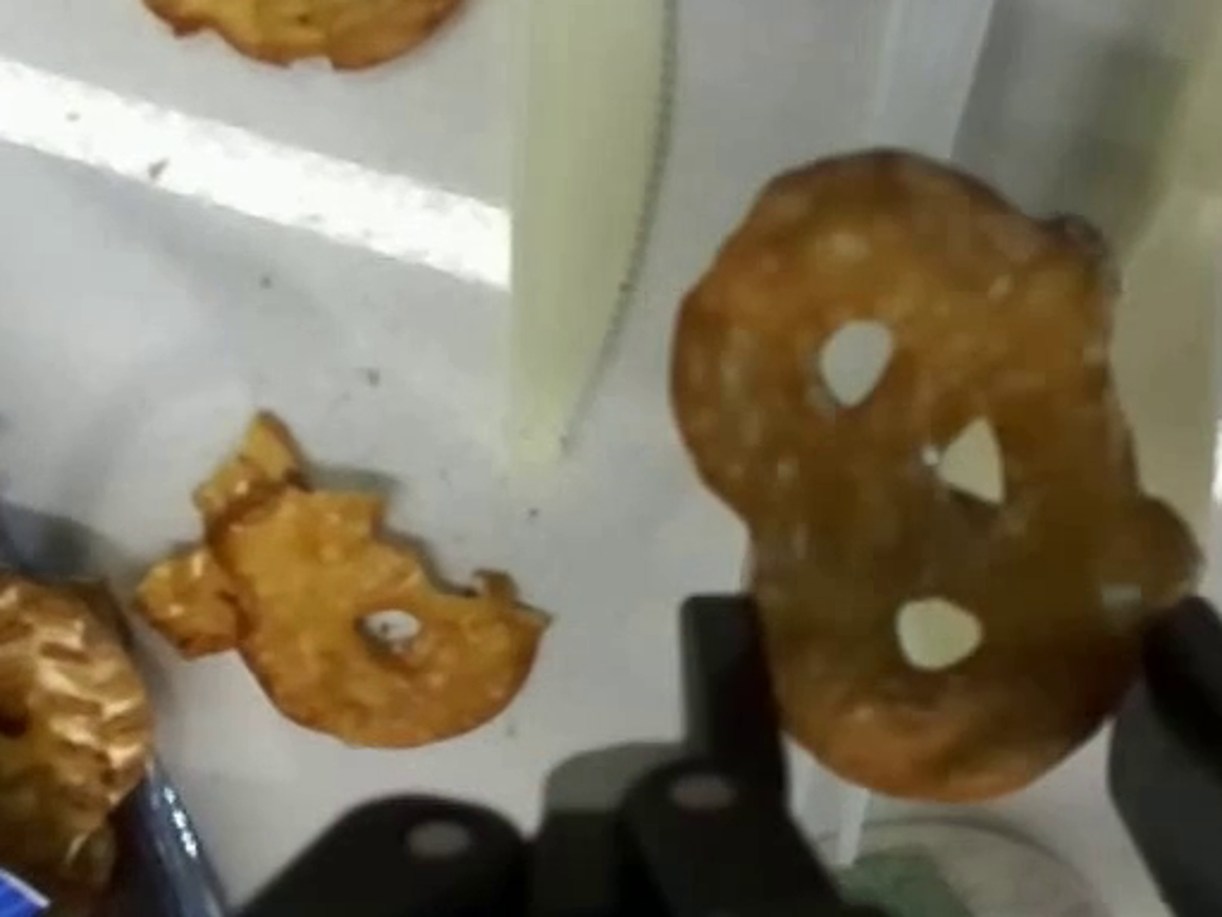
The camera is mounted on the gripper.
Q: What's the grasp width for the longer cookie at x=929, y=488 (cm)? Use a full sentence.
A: The longer cookie at x=929, y=488 is approximately 3.4cm in width.
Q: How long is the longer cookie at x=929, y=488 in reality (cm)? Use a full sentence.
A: Taking its longest dimension, the longer cookie at x=929, y=488 measures about 6.0cm.
